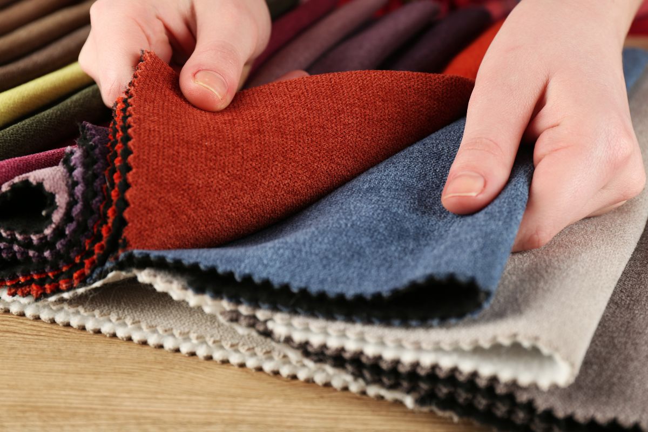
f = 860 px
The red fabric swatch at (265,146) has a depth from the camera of thirty centimetres.
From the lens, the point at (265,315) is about twenty-six centimetres away.
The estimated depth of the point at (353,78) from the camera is thirty-three centimetres.
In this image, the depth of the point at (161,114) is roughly twenty-nine centimetres.
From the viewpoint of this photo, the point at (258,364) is twenty-eight centimetres away.
